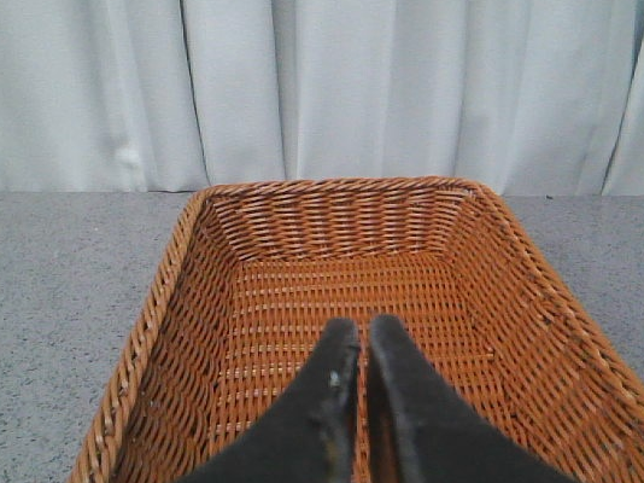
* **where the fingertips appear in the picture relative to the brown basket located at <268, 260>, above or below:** Below.
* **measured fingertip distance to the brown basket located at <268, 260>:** 0.382 m.
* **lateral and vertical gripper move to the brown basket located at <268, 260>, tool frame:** 0.072 m left; 0.132 m down.
